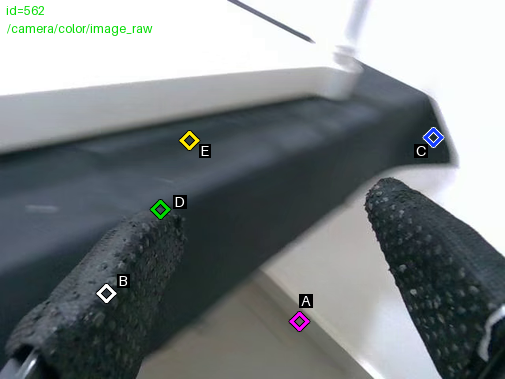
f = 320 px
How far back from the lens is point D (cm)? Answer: Approx. 9.2 cm
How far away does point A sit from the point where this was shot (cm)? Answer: Approx. 87.9 cm
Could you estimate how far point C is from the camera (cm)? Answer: Approx. 48.4 cm
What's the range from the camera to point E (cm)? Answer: Approx. 24.6 cm
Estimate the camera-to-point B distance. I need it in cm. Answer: Approx. 6.0 cm
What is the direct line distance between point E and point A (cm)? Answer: Approx. 77.1 cm
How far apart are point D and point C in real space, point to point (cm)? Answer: Approx. 50.1 cm
